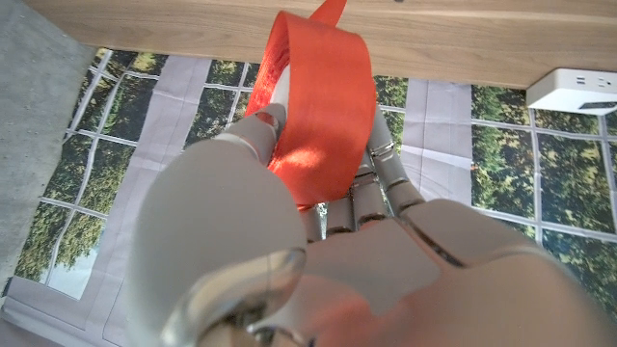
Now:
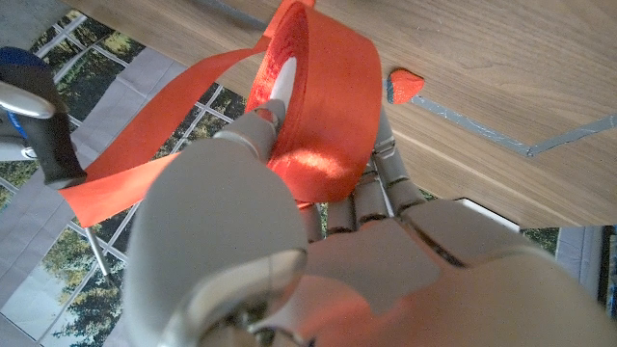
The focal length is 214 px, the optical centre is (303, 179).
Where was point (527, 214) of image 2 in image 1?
out of view
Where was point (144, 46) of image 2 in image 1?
[167, 55]
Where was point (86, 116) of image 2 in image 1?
[139, 135]
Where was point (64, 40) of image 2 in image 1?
[101, 78]
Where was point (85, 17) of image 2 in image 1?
[111, 52]
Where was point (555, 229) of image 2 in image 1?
out of view
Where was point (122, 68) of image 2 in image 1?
[155, 82]
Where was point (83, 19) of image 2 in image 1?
[110, 54]
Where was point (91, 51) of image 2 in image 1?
[125, 77]
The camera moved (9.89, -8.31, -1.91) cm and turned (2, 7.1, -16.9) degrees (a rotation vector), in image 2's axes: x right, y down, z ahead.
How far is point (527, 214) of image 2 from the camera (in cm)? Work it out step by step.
Match in image 1: out of view, so can't triangulate
Depth by eye ≈ 46.2 cm
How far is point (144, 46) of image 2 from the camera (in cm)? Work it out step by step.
Match in image 1: (167, 55)
Lens distortion: small, but non-square pixels can throw off triangulation
Depth by eye ≈ 65.9 cm
